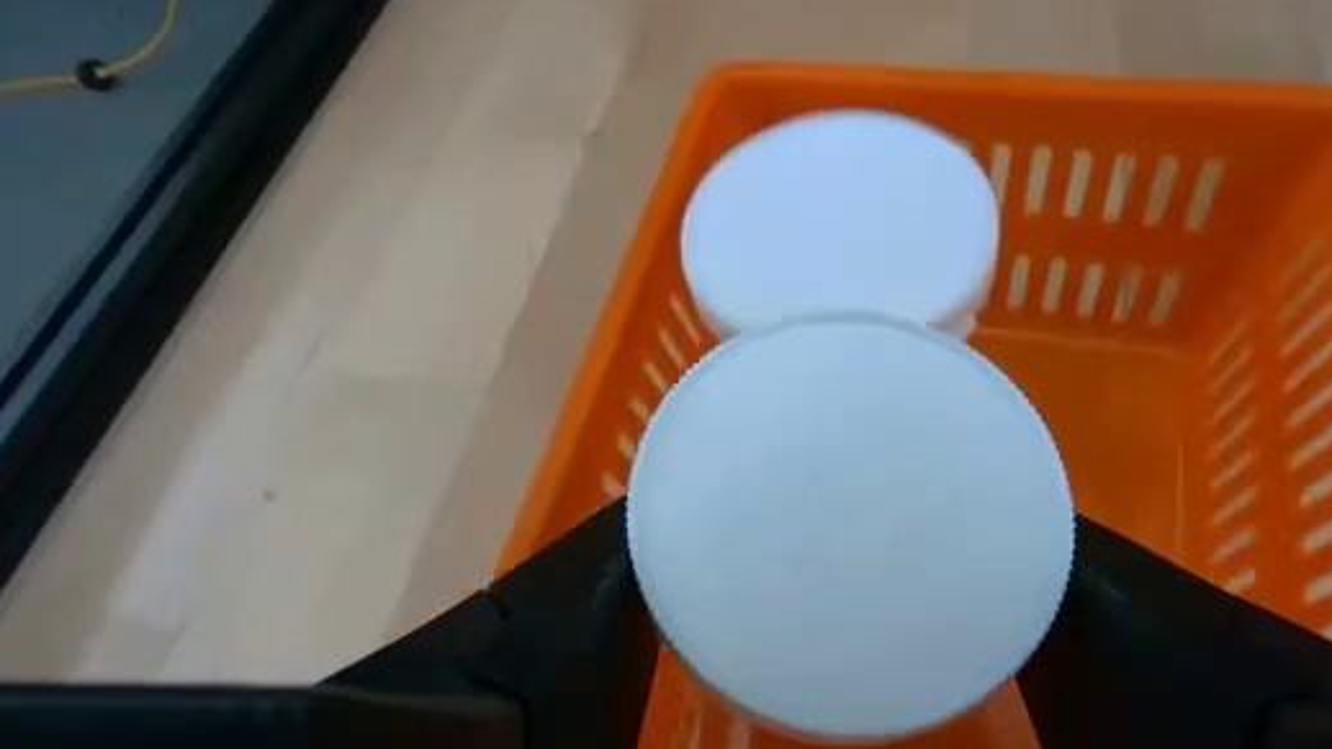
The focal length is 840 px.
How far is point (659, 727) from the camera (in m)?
0.14
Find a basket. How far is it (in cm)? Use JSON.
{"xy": [1202, 323], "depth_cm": 16.4}
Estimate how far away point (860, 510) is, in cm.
8.1
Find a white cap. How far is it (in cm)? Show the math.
Pixel: (855, 510)
Edges: (628, 527), (1071, 527)
Span in the image = 1071 - 628 = 443 px
Actual span ~ 4.3 cm
Depth = focal length * actual span / span in the image = 840 * 4.3 / 443 = 8.2 cm
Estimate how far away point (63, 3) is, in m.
2.00
